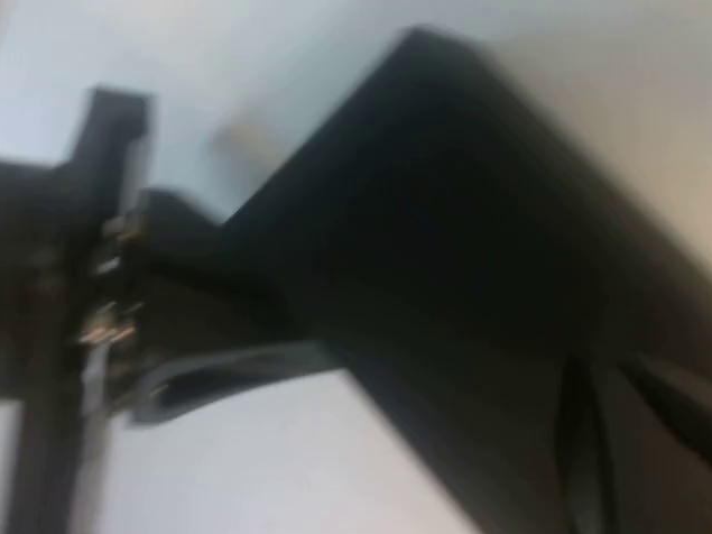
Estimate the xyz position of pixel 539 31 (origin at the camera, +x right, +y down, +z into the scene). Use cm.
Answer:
(4.9, -6.3, 18.5)

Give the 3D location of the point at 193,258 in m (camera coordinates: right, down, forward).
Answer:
(-0.042, -0.002, 0.177)

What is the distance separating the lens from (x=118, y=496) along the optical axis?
0.306 meters

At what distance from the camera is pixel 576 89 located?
7.12 inches

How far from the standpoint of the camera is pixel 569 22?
181 mm

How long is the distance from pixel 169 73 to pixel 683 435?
22.5 centimetres

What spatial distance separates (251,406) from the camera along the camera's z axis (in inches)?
9.99

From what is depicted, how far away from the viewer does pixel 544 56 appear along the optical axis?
0.185 metres

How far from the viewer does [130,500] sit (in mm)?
303

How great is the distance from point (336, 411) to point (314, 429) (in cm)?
1.2

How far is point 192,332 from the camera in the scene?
0.165 m

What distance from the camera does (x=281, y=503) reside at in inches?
9.95
